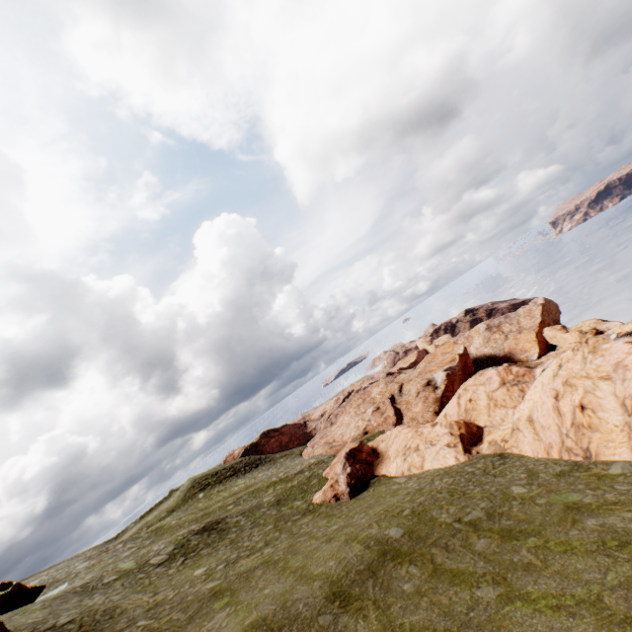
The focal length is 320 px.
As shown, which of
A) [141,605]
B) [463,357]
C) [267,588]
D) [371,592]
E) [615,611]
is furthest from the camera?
[463,357]

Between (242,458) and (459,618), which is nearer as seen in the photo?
(459,618)

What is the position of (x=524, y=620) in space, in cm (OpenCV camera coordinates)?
(626, 914, 948)

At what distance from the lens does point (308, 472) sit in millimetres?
42688

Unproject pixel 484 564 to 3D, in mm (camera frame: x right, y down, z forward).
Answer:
(6660, 9824, 12500)

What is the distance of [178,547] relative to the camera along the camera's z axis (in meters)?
26.8

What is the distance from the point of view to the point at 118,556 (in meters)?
33.3

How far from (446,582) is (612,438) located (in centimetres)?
1272

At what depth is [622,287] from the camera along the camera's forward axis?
2724 inches

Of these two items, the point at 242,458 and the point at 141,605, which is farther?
the point at 242,458

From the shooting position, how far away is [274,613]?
13562 millimetres

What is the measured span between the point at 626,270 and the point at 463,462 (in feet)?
284

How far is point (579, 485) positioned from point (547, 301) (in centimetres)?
6771

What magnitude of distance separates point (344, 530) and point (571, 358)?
18.7 m

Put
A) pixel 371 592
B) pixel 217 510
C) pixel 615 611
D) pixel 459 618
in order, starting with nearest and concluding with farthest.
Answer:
pixel 615 611 < pixel 459 618 < pixel 371 592 < pixel 217 510

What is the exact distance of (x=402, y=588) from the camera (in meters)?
12.8

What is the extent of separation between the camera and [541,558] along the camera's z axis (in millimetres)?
11805

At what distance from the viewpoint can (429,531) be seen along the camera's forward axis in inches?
624

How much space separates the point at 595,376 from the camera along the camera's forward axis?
61.5 feet

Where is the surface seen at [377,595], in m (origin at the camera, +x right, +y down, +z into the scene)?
(2.50, 11.33, 12.79)

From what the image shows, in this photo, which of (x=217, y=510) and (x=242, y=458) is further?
(x=242, y=458)

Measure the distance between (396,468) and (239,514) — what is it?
54.3 feet

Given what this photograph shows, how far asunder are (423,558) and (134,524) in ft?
272
